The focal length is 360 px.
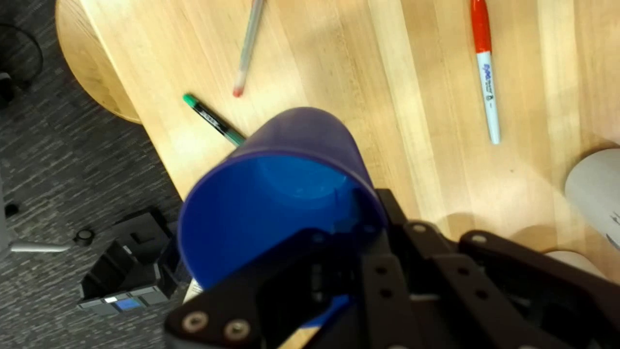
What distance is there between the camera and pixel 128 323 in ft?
6.509

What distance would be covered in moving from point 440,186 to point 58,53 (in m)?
1.579

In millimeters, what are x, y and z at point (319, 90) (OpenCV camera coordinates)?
(9, -83, 352)

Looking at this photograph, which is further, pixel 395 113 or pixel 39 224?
pixel 39 224

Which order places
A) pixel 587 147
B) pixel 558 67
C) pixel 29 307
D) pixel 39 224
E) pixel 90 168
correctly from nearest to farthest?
pixel 558 67 → pixel 587 147 → pixel 90 168 → pixel 39 224 → pixel 29 307

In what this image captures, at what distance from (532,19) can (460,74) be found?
68 millimetres

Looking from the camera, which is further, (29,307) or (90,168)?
(29,307)

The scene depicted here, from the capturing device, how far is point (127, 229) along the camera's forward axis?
1.640 m

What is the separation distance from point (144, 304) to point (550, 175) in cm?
147.2

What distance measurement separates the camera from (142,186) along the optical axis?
1593 millimetres

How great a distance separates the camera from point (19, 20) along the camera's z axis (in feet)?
4.417

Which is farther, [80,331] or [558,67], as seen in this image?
[80,331]

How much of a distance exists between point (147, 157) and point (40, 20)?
626 mm

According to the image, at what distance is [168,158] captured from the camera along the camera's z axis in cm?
40.7

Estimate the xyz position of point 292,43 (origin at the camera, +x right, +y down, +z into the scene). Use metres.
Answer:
(-0.017, -0.125, 0.337)

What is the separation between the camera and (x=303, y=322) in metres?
0.113

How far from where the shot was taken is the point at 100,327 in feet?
6.676

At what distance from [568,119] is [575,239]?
5.52 inches

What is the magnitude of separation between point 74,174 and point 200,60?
5.220ft

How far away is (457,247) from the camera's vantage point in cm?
12.4

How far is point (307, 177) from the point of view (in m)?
0.219

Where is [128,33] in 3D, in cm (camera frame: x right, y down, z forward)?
(-18.1, -14.1, 35.3)

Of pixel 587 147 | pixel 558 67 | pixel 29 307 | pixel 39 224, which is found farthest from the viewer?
pixel 29 307
